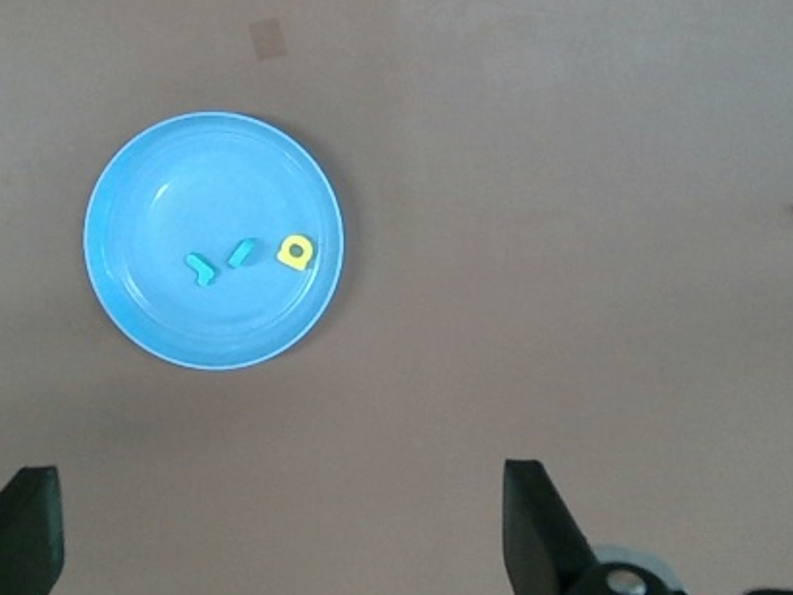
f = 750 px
distance, fingertips to the blue plate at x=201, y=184: 43.9 cm
